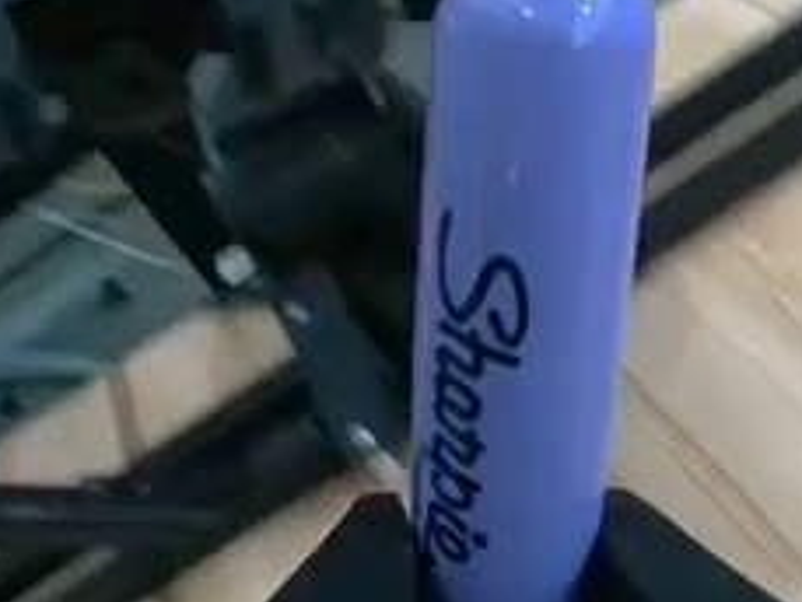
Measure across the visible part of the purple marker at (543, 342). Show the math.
Actual size ≈ 1.5 cm
Edges: (420, 336), (623, 346)
Apparent size = √((623 - 420)² + (346 - 336)²) = 203 px
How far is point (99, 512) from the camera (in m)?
0.502
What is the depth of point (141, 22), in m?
0.231
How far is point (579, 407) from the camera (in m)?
0.082
